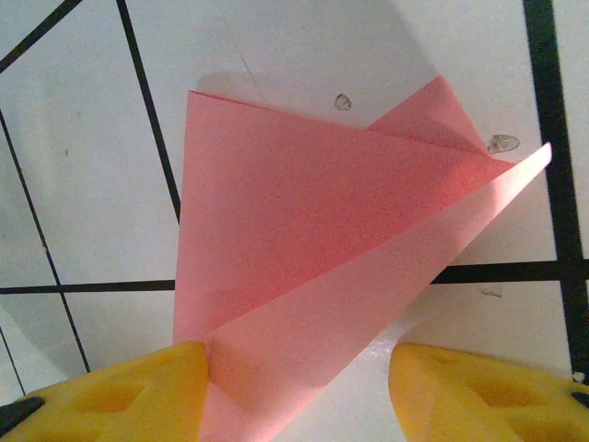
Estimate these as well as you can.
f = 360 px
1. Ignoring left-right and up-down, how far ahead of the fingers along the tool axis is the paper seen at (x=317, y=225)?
about 0.010m
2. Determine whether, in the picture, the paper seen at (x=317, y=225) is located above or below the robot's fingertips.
above
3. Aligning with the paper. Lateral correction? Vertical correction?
0.004m to the right / 0.033m up
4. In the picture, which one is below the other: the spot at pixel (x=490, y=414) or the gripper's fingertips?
the spot at pixel (x=490, y=414)
